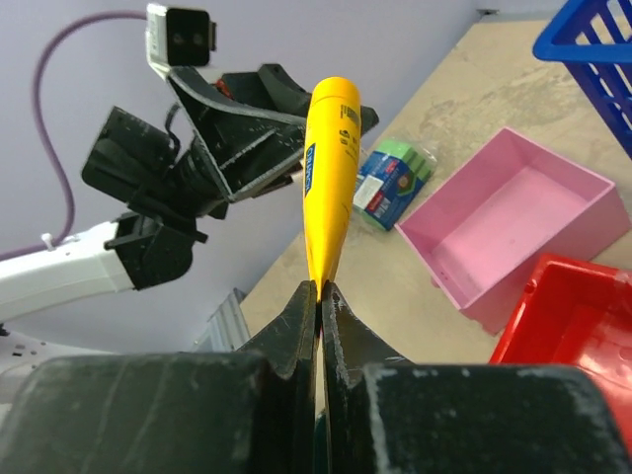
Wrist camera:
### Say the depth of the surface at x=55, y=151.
587 mm

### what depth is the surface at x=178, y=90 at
264 mm

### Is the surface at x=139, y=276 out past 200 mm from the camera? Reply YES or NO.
YES

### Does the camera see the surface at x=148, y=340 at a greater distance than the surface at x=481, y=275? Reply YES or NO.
YES

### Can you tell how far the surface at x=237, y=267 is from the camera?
801 mm

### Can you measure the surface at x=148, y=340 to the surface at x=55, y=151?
401 mm

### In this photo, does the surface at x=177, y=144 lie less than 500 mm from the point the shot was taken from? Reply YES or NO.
YES

